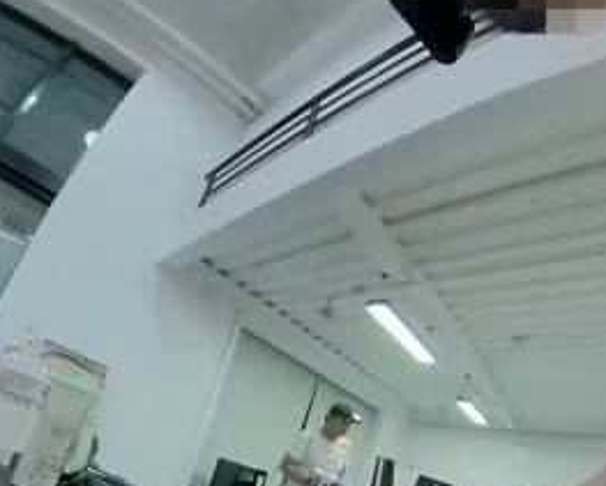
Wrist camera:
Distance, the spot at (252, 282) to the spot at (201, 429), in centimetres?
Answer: 172.9 cm
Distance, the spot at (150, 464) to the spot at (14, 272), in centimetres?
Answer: 226.0 cm
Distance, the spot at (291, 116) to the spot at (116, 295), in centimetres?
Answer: 239.0 cm
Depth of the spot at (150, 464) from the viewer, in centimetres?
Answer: 265.1 cm
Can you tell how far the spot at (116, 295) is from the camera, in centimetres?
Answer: 294.6 cm
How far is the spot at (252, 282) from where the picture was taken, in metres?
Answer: 3.895 m
